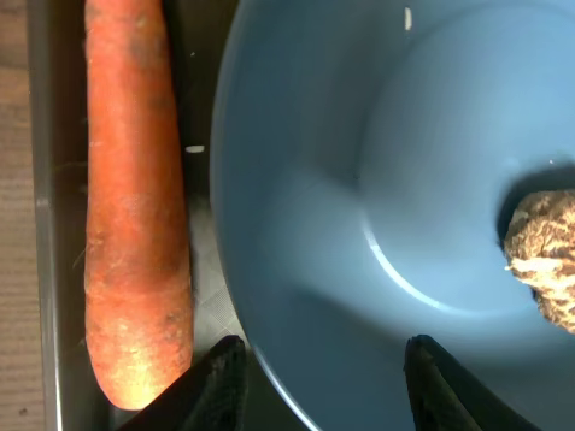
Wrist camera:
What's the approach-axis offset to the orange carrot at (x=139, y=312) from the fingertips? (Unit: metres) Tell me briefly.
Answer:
The approach depth from the fingertips to the orange carrot at (x=139, y=312) is about 0.012 metres.
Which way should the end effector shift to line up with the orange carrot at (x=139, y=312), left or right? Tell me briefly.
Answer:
Relative to my fingers, the orange carrot at (x=139, y=312) is on my left.
